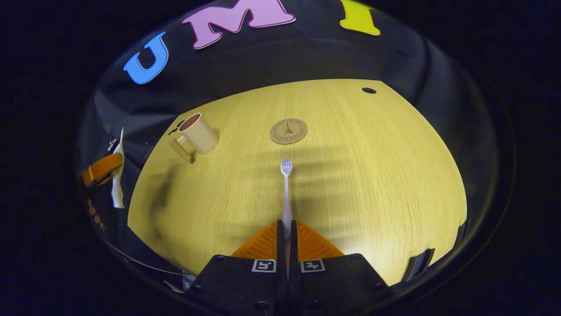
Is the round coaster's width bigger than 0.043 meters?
Yes
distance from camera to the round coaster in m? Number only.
0.314
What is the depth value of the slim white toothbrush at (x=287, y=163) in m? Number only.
0.199
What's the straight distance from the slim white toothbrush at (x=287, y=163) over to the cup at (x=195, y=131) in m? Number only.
0.241
